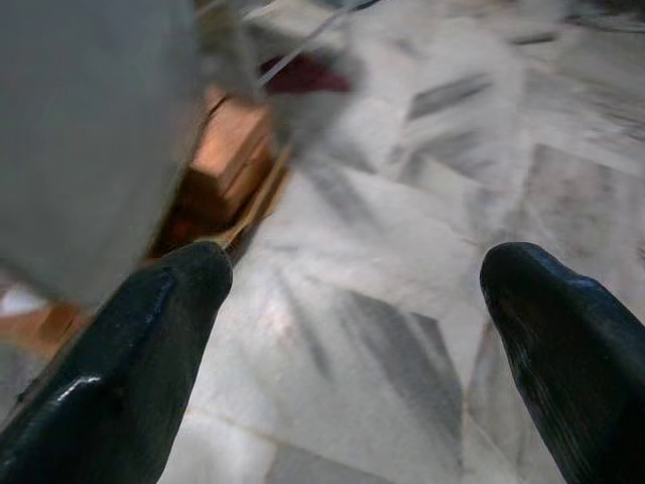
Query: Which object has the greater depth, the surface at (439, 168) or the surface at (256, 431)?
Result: the surface at (439, 168)
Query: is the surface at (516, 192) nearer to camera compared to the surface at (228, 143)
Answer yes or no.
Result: no
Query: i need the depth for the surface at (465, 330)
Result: 81.5 cm
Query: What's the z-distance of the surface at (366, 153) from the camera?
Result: 100.3 cm
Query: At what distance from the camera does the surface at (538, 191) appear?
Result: 100.5 cm
